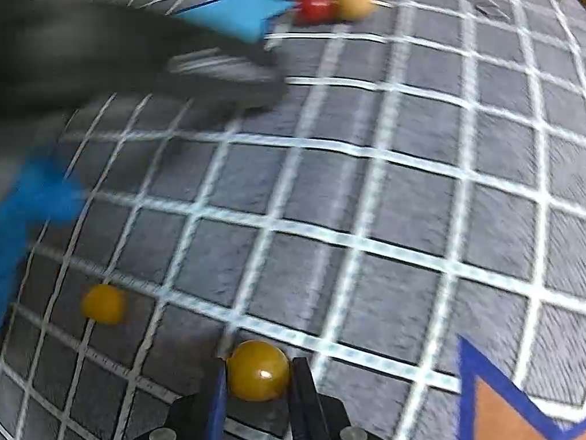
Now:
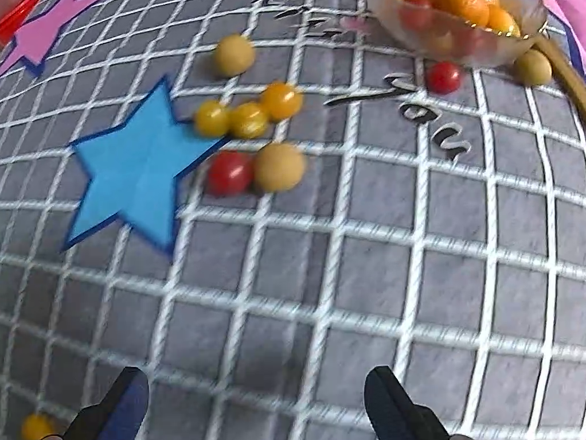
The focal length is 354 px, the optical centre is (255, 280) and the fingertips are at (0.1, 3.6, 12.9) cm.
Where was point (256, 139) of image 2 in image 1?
out of view
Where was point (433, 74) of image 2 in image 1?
out of view
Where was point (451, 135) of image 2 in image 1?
[490, 7]
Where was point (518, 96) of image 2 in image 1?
out of view
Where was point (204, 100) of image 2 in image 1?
out of view
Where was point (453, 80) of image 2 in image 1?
out of view
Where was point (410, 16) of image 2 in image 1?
out of view
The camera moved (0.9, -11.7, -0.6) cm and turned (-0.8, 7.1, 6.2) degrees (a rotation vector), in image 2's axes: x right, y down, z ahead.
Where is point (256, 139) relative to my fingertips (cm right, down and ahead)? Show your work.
Same point in image 1: out of view, so can't triangulate
Depth by eye ≈ 18.3 cm
Right of the camera ≈ 0.0 cm
Down from the camera ≈ -7.7 cm
From the fingertips = (right, down, depth) - fingertips = (0.0, -7.7, 18.3) - (0.1, 3.6, 12.9) = (-0.1, -11.3, 5.4) cm
Is that point where the fingertips would close? no
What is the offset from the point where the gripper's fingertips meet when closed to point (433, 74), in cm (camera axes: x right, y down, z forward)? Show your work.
Same point in image 1: out of view, so can't triangulate
Depth by eye ≈ 15.6 cm
Right of the camera ≈ 10.0 cm
Down from the camera ≈ -11.6 cm
From the fingertips = (right, down, depth) - fingertips = (10.0, -11.6, 15.6) - (0.1, 3.6, 12.9) = (9.9, -15.2, 2.7) cm
Is that point where the fingertips would close? no
